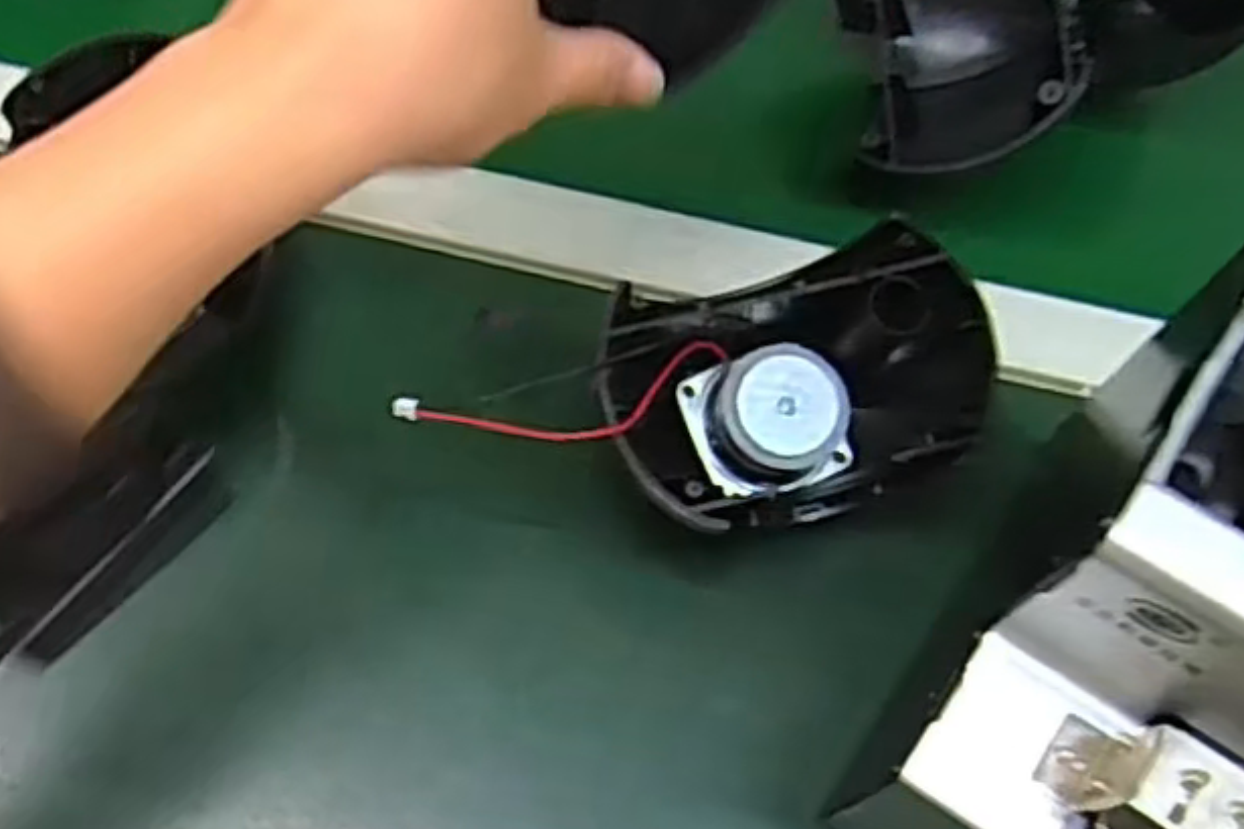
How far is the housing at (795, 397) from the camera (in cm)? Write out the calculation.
Endpoints: (602, 415), (989, 316)
Physical span ~ 14.0 cm
Span in the image = sqrt((989 - 602)**2 + (415 - 316)**2) = 399 px
Focal length ~ 1190 px
Depth = focal length * physical span / span in the image = 1190 * 14.0 / 399 = 41.8 cm
